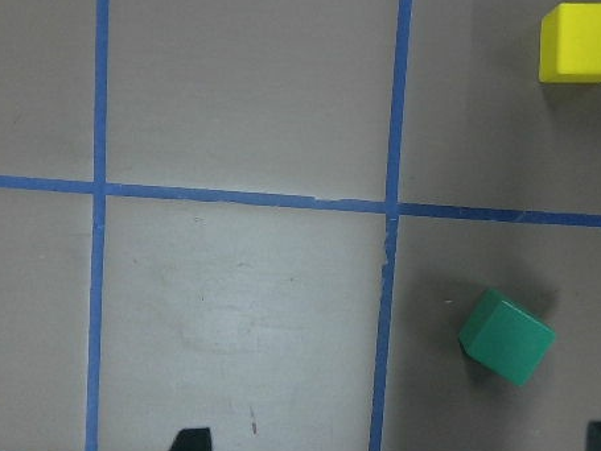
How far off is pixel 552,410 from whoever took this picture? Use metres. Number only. 0.496
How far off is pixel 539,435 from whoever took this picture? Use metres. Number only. 0.499
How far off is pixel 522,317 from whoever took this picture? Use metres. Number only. 0.440
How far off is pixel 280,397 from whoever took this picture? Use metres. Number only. 0.518
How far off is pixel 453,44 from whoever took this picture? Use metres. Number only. 0.471
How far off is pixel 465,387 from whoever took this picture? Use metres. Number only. 0.501
